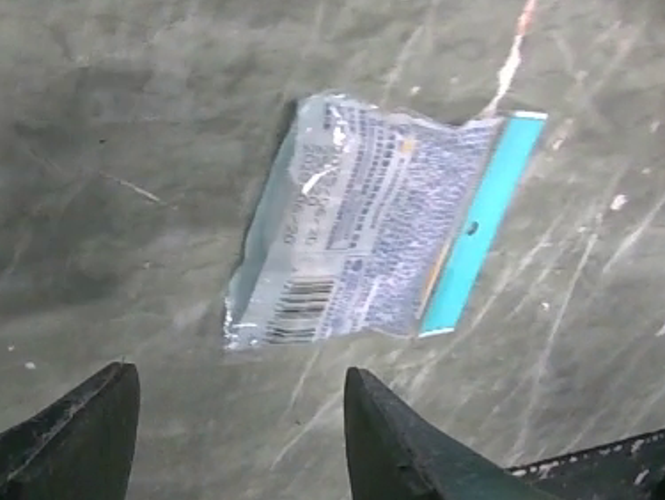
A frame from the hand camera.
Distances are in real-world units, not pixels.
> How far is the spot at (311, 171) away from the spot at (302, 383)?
Around 7.3 cm
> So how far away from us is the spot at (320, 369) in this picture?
Around 22.1 cm
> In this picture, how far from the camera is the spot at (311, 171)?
Around 18.3 cm
